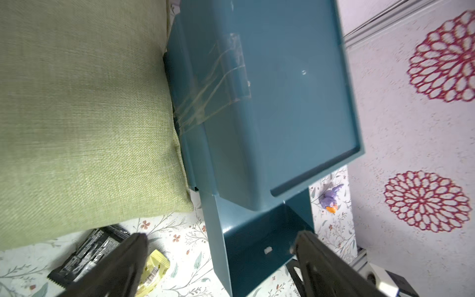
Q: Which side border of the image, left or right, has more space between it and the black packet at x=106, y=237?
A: right
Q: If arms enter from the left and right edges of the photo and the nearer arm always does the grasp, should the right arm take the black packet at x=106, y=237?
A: no
